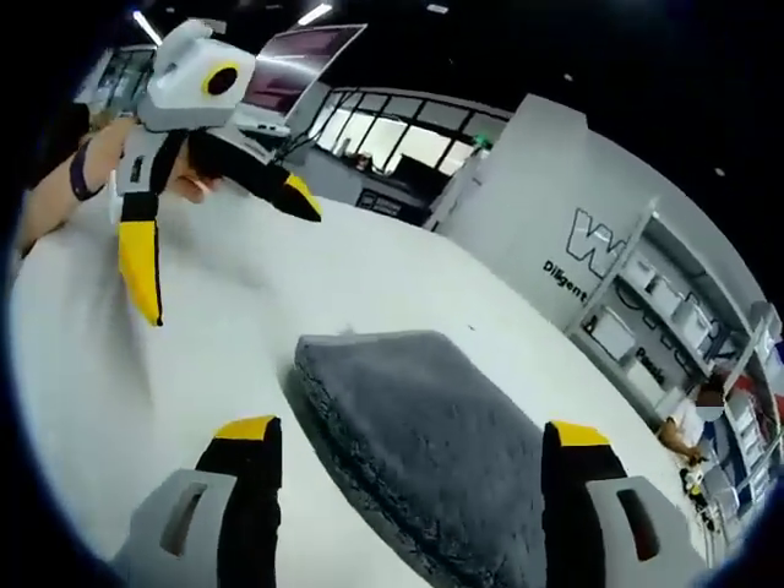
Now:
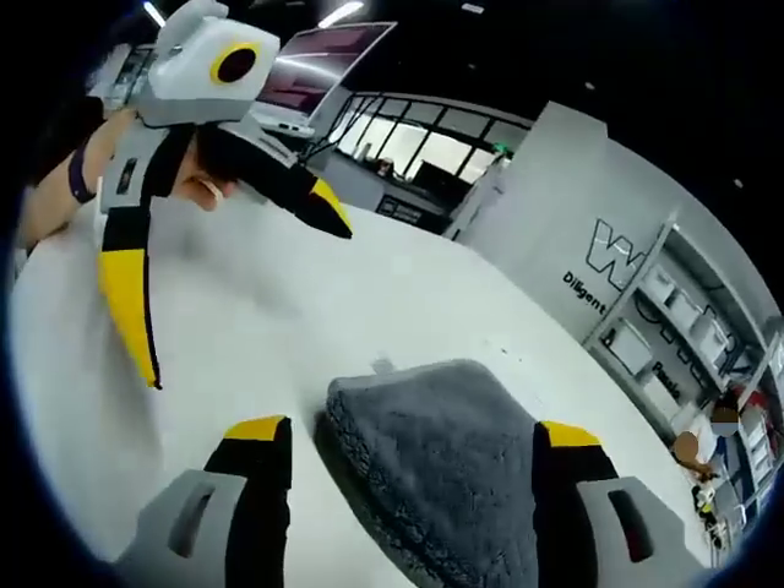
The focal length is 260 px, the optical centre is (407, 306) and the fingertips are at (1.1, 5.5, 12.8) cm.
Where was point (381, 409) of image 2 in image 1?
[348, 367]
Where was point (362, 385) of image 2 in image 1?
[328, 343]
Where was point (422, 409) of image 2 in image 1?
[388, 371]
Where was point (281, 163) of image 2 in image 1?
[259, 161]
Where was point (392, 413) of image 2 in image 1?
[359, 372]
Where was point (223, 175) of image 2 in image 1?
[210, 173]
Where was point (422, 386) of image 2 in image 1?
[387, 350]
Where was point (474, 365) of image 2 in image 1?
[439, 337]
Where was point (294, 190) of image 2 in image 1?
[271, 183]
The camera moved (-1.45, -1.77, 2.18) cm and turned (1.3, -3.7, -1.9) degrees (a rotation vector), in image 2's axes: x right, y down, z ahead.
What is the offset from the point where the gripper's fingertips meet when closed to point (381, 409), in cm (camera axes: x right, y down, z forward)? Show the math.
Match in image 1: (348, 367)
Lens distortion: too large to triangulate
Depth by eye ≈ 13.5 cm
Right of the camera ≈ -1.4 cm
Down from the camera ≈ 5.7 cm
Offset = (right, down, depth) - fingertips = (-1.4, 5.7, 13.5) - (1.1, 5.5, 12.8) = (-2.5, 0.2, 0.7) cm
Would the fingertips close on that exact spot? maybe
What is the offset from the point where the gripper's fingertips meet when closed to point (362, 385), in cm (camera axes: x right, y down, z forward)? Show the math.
Match in image 1: (328, 343)
Lens distortion: small
With the camera's turn undone = (328, 343) rotated by (-1.3, 3.7, 1.9) degrees = (345, 346)
Disparity in y = 346 - 385 = -39 px
Pixels from centre = 346 - 306 = 40 px
Depth = (focal length × move down - pixels from centre × move ahead) / disparity = (260 × (-1.77) - 40 × 2.18) / (-39) = (-460.2 - 87.2) / (-39) = -547.4 / (-39) = 14.0 cm
Right of the camera ≈ -2.5 cm
Down from the camera ≈ 4.5 cm
Offset = (right, down, depth) - fingertips = (-2.5, 4.5, 14.0) - (1.1, 5.5, 12.8) = (-3.6, -1.0, 1.2) cm
Would the fingertips close on that exact spot? maybe
